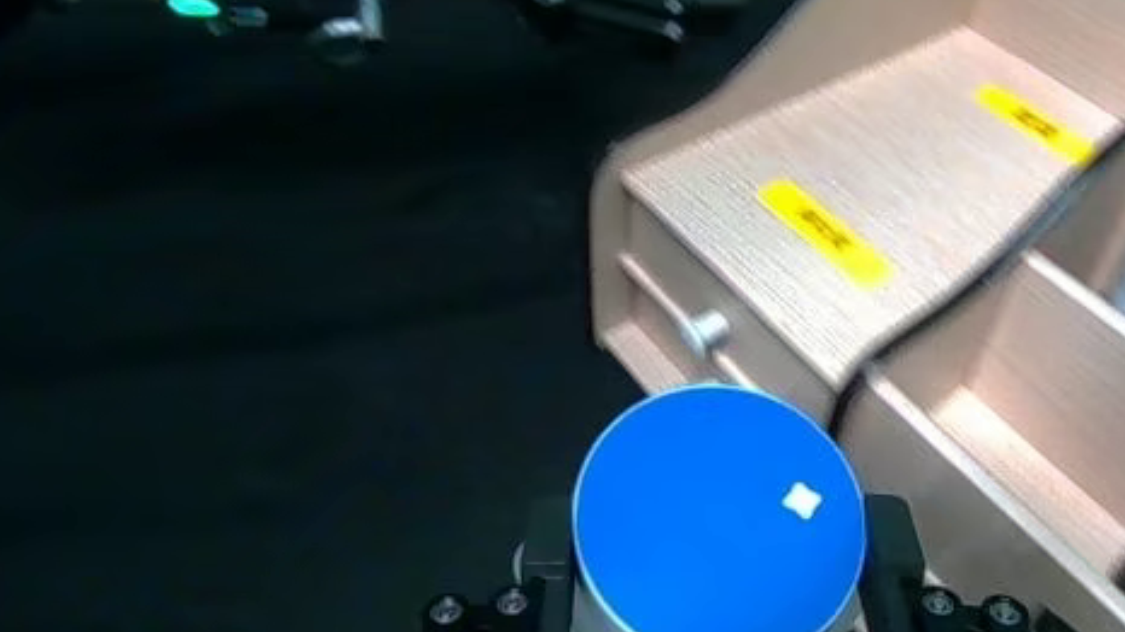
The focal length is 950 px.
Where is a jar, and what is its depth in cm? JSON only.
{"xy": [718, 546], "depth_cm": 15.5}
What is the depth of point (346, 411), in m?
0.34
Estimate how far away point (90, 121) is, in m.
0.44
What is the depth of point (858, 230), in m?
0.30
